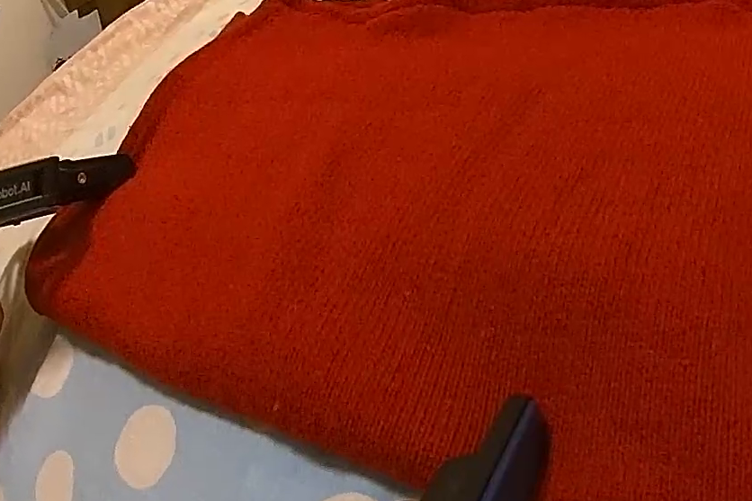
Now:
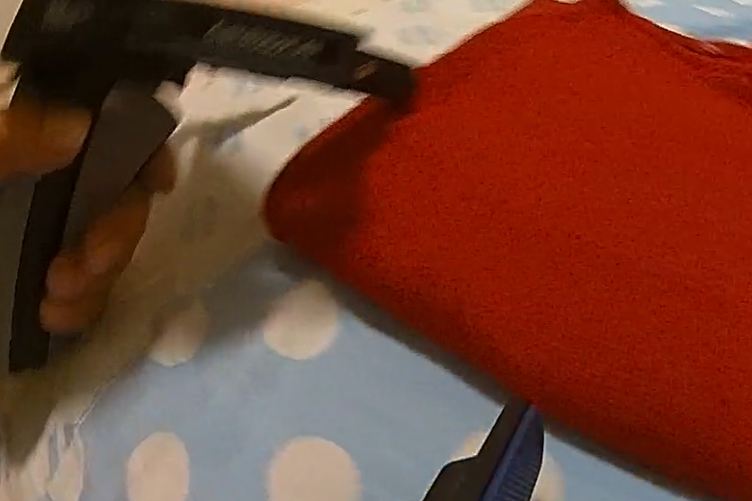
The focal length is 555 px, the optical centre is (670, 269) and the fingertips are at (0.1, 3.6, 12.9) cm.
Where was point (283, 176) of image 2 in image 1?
[29, 265]
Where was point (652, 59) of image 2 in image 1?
[317, 33]
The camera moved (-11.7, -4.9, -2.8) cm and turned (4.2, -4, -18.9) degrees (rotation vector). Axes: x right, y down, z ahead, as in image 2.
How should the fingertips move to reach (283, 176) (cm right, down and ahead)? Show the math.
Same point in image 1: (29, 265)
Lens distortion: too large to triangulate
Estimated depth ≈ 16.1 cm
Right of the camera ≈ -13.8 cm
Down from the camera ≈ -3.3 cm
From the fingertips = (right, down, depth) - fingertips = (-13.8, -3.3, 16.1) - (0.1, 3.6, 12.9) = (-13.9, -6.9, 3.2) cm
Is that point where the fingertips would close? no
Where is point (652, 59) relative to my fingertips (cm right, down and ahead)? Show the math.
Same point in image 1: (317, 33)
Lens distortion: too large to triangulate
Estimated depth ≈ 29.0 cm
Right of the camera ≈ -1.0 cm
Down from the camera ≈ -11.5 cm
From the fingertips = (right, down, depth) - fingertips = (-1.0, -11.5, 29.0) - (0.1, 3.6, 12.9) = (-1.1, -15.1, 16.1) cm
Is that point where the fingertips would close? no
